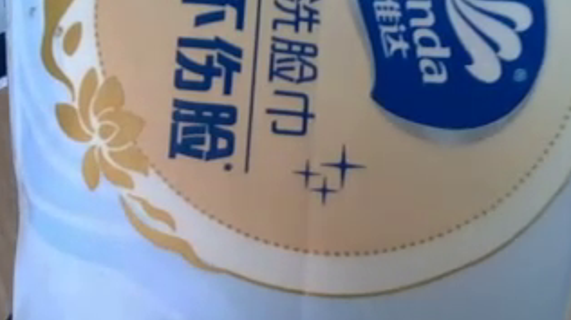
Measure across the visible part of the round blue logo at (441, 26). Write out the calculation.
Actual span ≈ 2.0 cm
Edges: (365, 26), (546, 26)
Span in the image = 546 − 365 = 181 px
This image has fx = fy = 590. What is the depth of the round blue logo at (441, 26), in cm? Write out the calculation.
Depth = focal length × actual span ÷ span in the image = 590 × 2.0 ÷ 181 = 6.5 cm
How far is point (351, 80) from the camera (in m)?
0.063
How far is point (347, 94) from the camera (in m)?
0.063
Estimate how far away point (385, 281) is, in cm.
6.6
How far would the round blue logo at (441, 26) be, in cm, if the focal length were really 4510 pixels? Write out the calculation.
Depth = focal length × actual span ÷ span in the image = 4510 × 2.0 ÷ 181 = 49.8 cm
